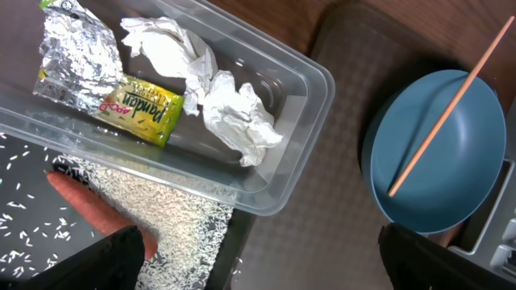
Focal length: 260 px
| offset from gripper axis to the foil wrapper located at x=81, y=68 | 16.4 centimeters to the left, 3.1 centimeters up |
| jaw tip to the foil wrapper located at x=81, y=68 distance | 24.1 centimeters |
